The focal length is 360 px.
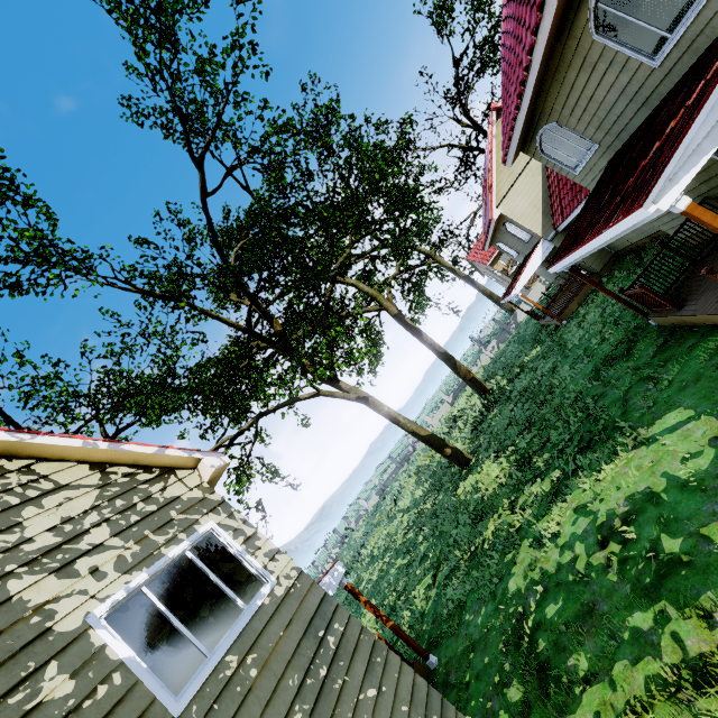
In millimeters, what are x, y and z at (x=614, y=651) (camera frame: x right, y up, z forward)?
(3408, -3902, 4793)

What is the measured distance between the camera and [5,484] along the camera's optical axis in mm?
4457

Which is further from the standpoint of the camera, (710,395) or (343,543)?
(343,543)

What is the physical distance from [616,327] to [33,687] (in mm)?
15250

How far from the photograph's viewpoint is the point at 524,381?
60.1 ft

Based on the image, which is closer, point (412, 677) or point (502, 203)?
point (412, 677)

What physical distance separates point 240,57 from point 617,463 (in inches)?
615

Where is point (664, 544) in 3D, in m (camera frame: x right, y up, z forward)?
(4.40, -2.67, 5.17)

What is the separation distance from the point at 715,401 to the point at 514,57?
9256 mm

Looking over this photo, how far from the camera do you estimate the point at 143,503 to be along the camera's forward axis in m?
5.30

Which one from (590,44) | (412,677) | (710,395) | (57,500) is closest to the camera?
(57,500)

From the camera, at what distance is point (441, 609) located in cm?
984

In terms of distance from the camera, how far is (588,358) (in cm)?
1251

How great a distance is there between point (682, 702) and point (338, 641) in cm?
399

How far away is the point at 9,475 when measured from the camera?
4.58 m

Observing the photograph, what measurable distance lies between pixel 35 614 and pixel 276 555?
301 cm

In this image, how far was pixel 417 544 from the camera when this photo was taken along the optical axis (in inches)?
634

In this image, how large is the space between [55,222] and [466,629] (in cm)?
1672

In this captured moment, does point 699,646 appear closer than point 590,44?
Yes

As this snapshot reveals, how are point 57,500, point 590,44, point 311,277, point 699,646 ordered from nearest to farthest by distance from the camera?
point 699,646 < point 57,500 < point 590,44 < point 311,277

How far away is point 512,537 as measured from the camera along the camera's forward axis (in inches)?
355

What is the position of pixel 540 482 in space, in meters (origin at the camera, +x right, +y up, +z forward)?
(4.93, -3.37, 9.77)

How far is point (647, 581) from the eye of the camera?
5.02 metres
